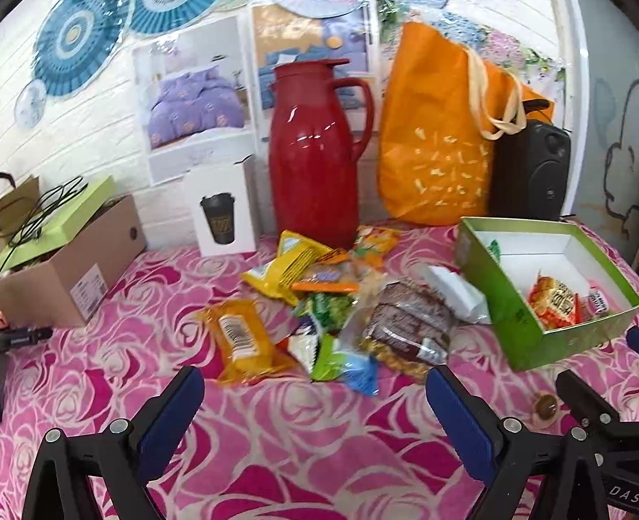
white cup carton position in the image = (224, 211)
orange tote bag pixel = (439, 135)
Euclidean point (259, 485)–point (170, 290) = 287 millimeters
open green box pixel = (515, 305)
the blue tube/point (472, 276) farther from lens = No blue tube visible
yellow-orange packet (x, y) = (242, 341)
